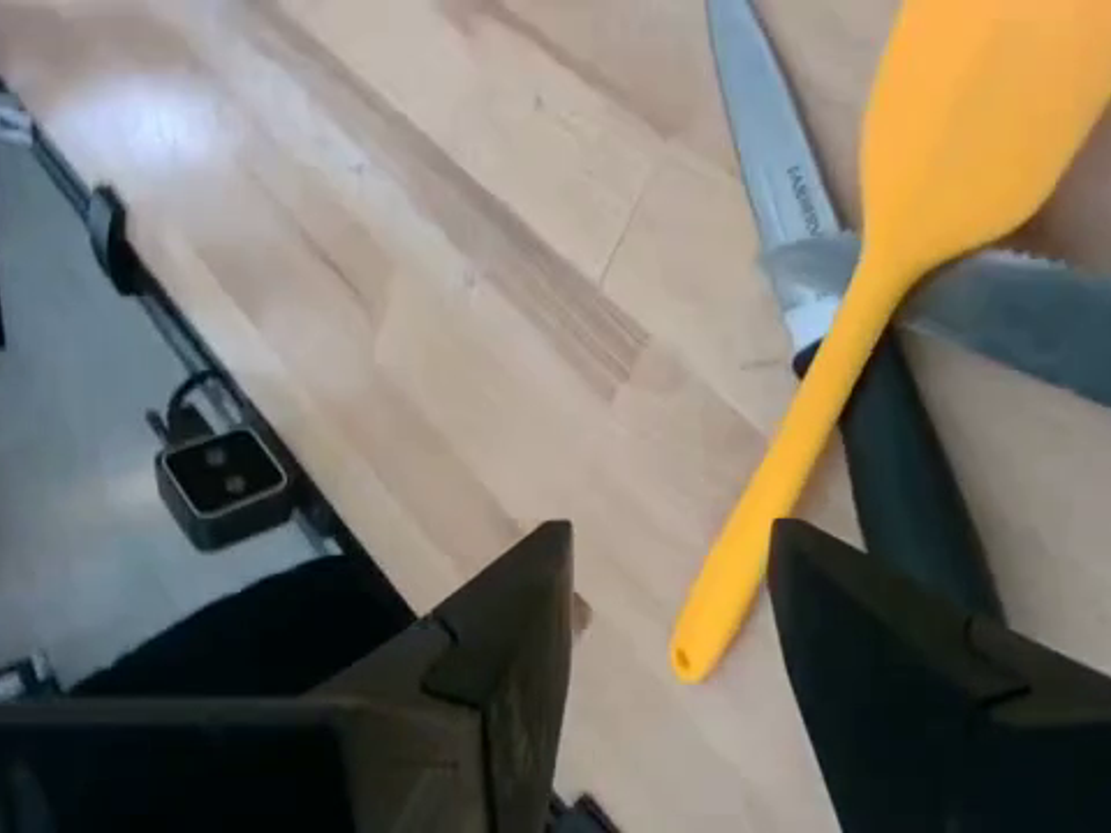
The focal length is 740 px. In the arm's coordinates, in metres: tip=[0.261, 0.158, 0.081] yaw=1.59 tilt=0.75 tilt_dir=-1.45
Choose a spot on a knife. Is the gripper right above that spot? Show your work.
Knife: at (908, 498)
Going straight down, the gripper lands at: (870, 410)
Gap right in the picture ≈ 0.012 m
Gap up in the picture ≈ -0.016 m
Picture right, in the arm's axes = (cos(yaw), sin(yaw)) = (cos(1.59), sin(1.59)) = (-0.019, 1.000)
Picture up, in the arm's axes = (-sin(yaw), cos(yaw)) = (-1.000, -0.019)
Move = gap right * picture right + gap up * picture up = 0.012 * (-0.019, 1.000) + (-0.016) * (-1.000, -0.019) = (0.016, 0.012) m
Target = tip + move = (0.261, 0.158) + (0.016, 0.012) = (0.277, 0.170) m
Length of the move = sqrt(0.016^2 + 0.012^2) = 0.02000 m
Lined up (within 0.02 m)? 0.02000 >= 0.02, so no
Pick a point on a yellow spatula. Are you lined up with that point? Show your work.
Yellow spatula: at (1001, 72)
Going straight down, the gripper lands at: (870, 410)
Gap right in the picture ≈ 0.014 m
Gap up in the picture ≈ 0.064 m
Picture right, in the arm's axes = (cos(yaw), sin(yaw)) = (cos(1.59), sin(1.59)) = (-0.019, 1.000)
Picture up, in the arm's axes = (-sin(yaw), cos(yaw)) = (-1.000, -0.019)
Move = gap right * picture right + gap up * picture up = 0.014 * (-0.019, 1.000) + 0.064 * (-1.000, -0.019) = (-0.064, 0.013) m
Target = tip + move = (0.261, 0.158) + (-0.064, 0.013) = (0.197, 0.171) m
Length of the move = sqrt((-0.064)^2 + 0.013^2) = 0.065 m
Lined up (within 0.02 m)? 0.065 >= 0.02, so no
